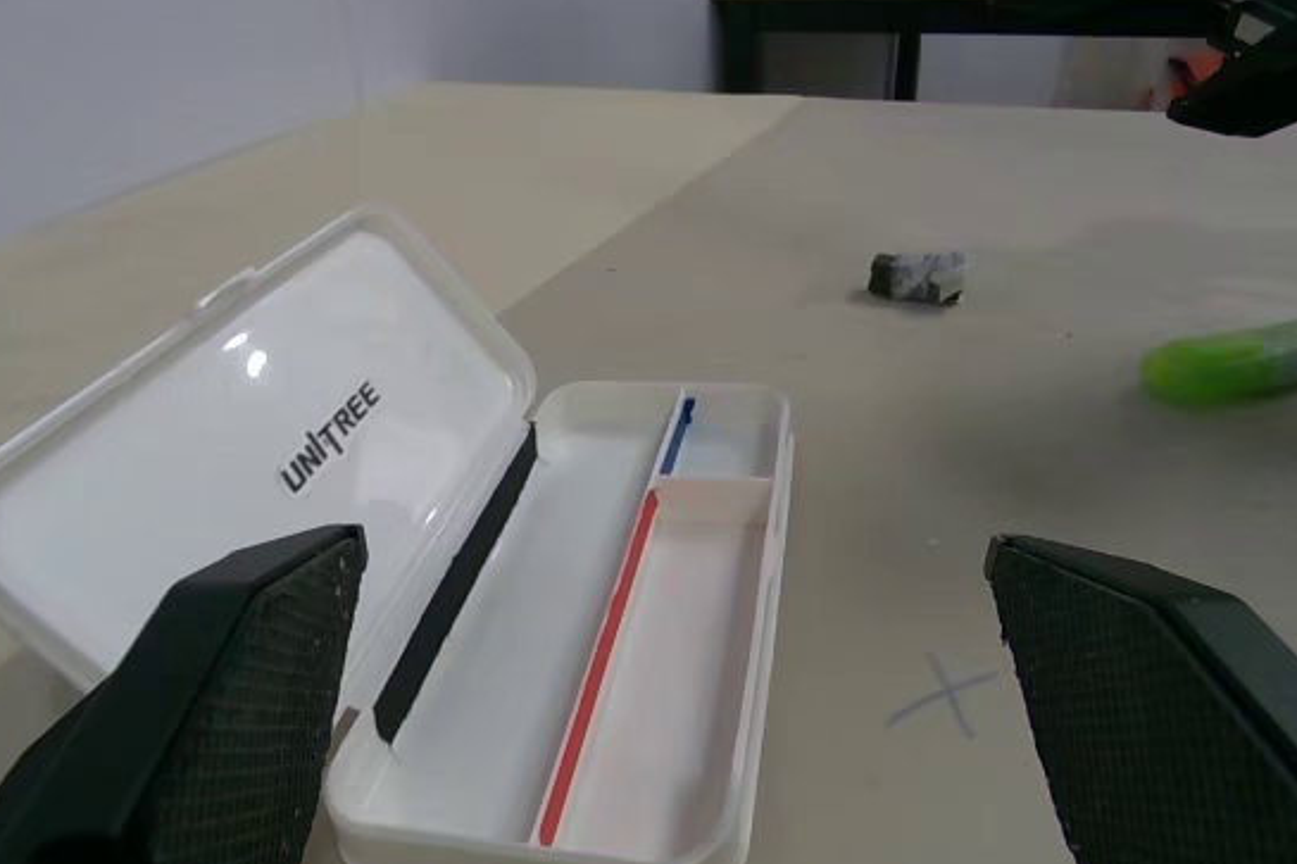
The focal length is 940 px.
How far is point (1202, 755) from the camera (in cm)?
6.7
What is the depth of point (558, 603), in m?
0.254
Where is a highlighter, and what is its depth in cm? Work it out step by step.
Pixel: (1264, 355)
Edge pixels: (1255, 328), (1267, 398)
Size in the image = √((1267 - 1255)² + (398 - 328)²) = 71 px
Actual size ≈ 2.5 cm
Depth = focal length · actual size / size in the image = 940 · 2.5 / 71 = 33.1 cm
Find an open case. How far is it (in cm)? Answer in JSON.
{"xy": [572, 646], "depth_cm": 24.0}
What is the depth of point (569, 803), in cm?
19.8
